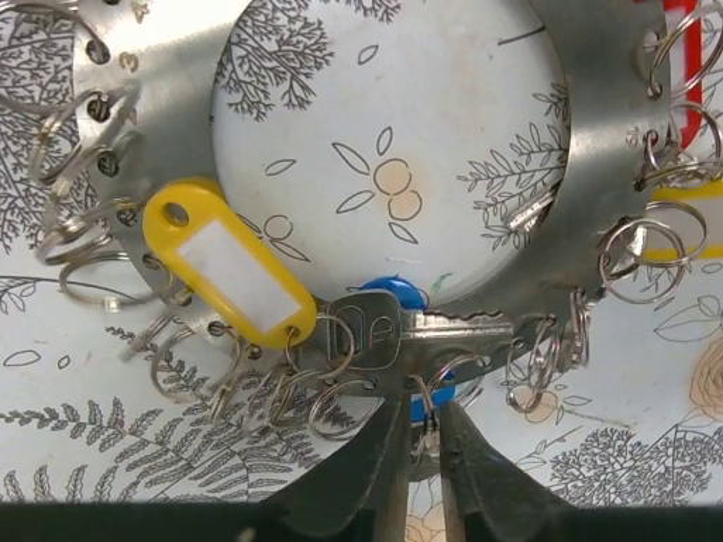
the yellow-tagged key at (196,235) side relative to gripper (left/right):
Left
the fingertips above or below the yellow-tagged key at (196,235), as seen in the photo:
Below
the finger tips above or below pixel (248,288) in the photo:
Below
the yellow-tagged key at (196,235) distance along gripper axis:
0.8 inches
